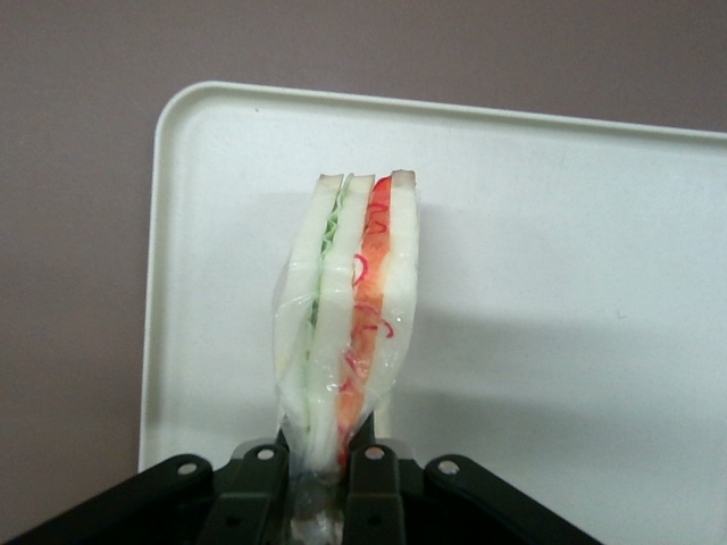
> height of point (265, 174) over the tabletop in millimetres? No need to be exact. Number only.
0
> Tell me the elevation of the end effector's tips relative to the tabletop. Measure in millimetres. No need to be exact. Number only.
107
